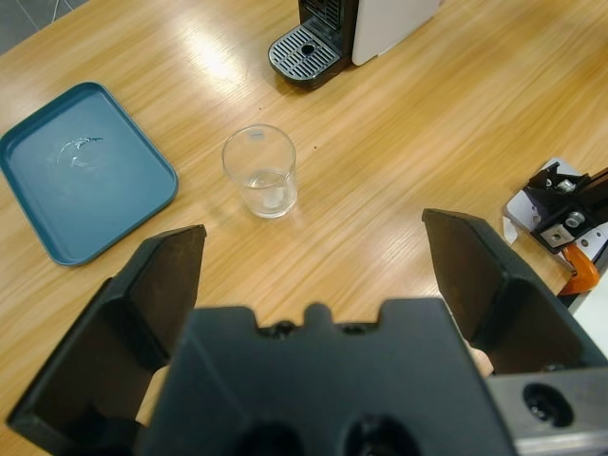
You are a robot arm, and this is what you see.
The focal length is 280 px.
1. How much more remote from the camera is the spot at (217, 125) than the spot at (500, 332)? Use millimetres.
303
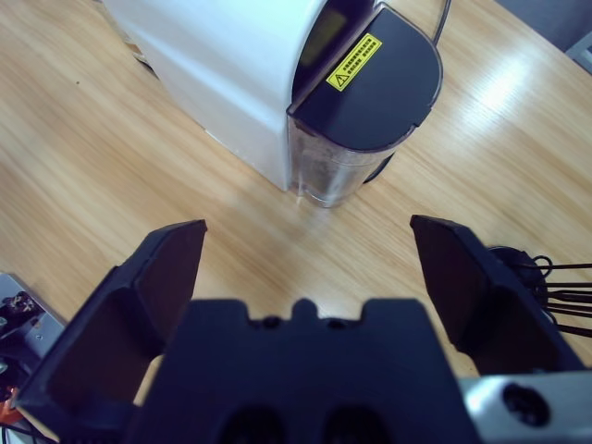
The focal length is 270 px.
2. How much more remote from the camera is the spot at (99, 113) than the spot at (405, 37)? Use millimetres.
155
